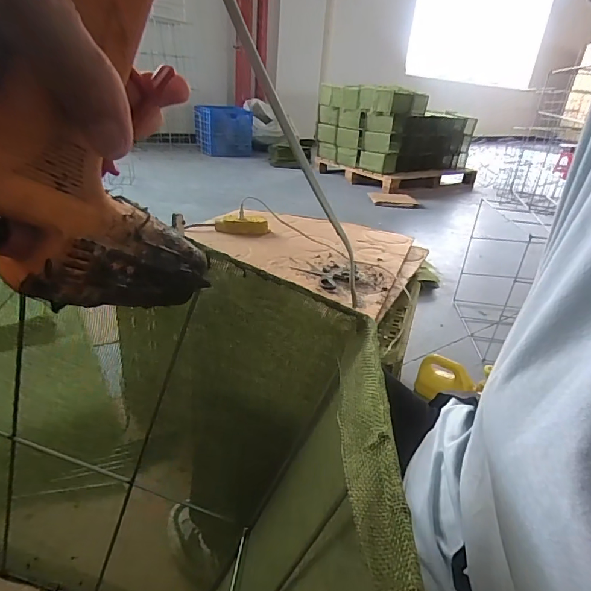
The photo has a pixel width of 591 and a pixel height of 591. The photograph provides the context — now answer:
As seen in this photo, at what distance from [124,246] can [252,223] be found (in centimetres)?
85.9

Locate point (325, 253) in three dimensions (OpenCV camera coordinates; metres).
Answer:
(0.071, -0.097, 0.940)

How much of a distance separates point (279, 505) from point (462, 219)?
2.50 m

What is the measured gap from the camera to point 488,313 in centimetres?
145.1

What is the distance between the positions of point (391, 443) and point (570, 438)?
0.07 metres

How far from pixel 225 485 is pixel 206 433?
0.07 m

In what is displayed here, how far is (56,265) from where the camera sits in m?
0.17

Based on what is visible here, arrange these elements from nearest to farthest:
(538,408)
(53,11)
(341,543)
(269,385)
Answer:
(53,11), (538,408), (341,543), (269,385)

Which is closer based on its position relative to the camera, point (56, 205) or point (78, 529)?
point (56, 205)

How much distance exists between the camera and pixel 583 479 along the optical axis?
0.16m

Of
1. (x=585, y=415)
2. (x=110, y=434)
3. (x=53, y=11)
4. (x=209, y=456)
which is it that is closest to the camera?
(x=53, y=11)

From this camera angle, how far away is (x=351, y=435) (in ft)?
0.70

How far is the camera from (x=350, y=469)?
190mm

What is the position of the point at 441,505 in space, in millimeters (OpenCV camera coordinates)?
(114, 164, 317)

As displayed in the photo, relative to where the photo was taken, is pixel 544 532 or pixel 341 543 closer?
pixel 544 532

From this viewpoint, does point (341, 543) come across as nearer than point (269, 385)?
Yes

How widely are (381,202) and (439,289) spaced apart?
1.25 m

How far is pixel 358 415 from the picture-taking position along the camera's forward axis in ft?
0.75

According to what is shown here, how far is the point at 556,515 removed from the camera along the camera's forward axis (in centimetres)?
16.9

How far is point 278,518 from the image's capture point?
34.5 centimetres

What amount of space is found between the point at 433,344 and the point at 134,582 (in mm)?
999

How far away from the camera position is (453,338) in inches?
51.42

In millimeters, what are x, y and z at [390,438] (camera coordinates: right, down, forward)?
(47, 71, 201)
